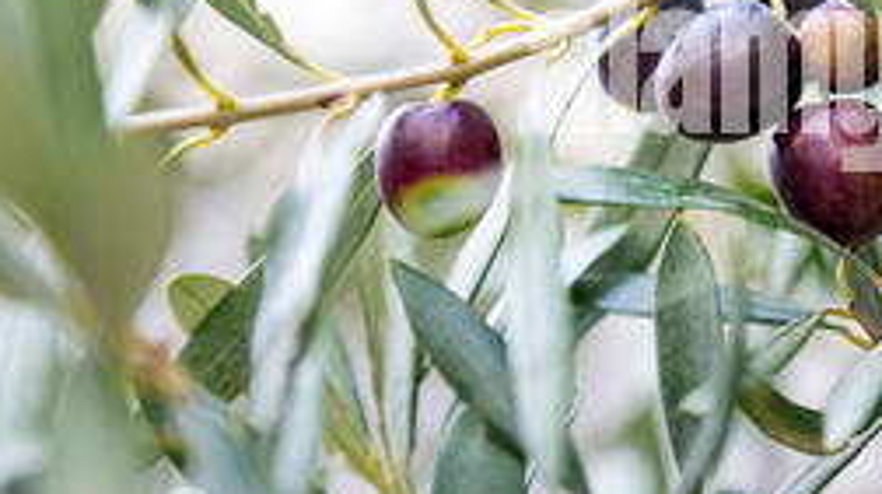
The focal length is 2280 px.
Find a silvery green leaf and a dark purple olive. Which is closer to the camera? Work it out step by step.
Silvery green leaf: pixel (540, 303), depth ≈ 26.1 cm
Dark purple olive: pixel (729, 75), depth ≈ 29.5 cm
Depths: 26.1 < 29.5
Answer: silvery green leaf
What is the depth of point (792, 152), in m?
0.298
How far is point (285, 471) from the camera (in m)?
0.248
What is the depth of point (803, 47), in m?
0.303
